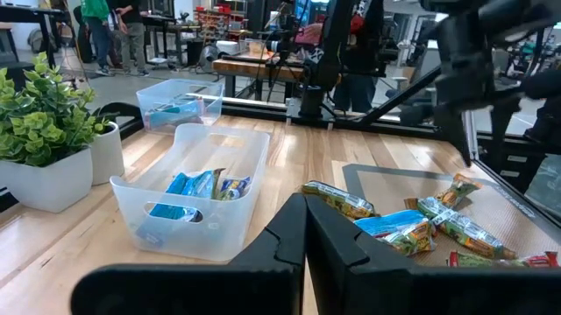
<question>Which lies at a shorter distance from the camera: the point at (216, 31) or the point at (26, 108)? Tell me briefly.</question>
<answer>It looks like the point at (26, 108) is nearer.</answer>
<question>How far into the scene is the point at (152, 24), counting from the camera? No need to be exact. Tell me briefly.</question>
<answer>I'd estimate 166 in.</answer>
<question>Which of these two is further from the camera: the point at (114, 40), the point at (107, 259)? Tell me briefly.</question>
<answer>The point at (114, 40) is the farther one.</answer>
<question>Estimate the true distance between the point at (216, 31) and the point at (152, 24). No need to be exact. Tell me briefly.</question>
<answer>About 37 in.</answer>
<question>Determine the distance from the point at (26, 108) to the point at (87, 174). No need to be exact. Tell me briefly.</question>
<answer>Estimated: 4 in.</answer>
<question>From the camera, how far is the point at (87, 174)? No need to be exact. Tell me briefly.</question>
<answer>I'd estimate 15 in.</answer>
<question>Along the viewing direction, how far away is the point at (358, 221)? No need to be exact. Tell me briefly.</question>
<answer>I'd estimate 14 in.</answer>
